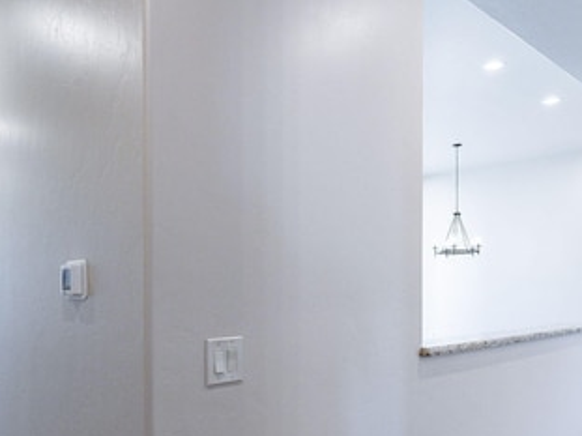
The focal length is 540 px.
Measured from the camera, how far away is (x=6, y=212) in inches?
81.1

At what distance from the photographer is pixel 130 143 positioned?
135 centimetres

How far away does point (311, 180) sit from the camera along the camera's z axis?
1.71m

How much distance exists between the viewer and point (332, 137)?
5.93 feet

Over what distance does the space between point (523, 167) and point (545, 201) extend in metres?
0.59

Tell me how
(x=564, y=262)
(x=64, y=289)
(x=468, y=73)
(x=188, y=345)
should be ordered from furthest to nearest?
(x=564, y=262) > (x=468, y=73) > (x=64, y=289) > (x=188, y=345)

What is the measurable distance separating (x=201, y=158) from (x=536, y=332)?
2.15 meters

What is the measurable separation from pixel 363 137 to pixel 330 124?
0.18 m

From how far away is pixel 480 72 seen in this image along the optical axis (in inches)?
182

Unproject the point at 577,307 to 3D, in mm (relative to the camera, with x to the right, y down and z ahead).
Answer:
(3790, 1247, 7513)

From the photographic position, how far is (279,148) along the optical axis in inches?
63.5

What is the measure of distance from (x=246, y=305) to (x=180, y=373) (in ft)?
0.88

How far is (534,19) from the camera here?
3.05 metres

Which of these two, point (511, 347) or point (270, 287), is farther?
point (511, 347)

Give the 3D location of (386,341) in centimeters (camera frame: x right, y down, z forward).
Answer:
(33, 45, 193)

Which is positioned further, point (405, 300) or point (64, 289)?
point (405, 300)

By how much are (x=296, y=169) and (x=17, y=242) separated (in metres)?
1.12

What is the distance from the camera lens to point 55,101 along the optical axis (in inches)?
68.9

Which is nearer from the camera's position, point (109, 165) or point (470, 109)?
point (109, 165)

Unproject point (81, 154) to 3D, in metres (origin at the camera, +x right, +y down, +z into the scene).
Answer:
(-0.63, -0.19, 1.58)

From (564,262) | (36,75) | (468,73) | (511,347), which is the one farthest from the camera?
(564,262)

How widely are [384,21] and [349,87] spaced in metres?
0.36

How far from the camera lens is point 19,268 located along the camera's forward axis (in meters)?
1.93
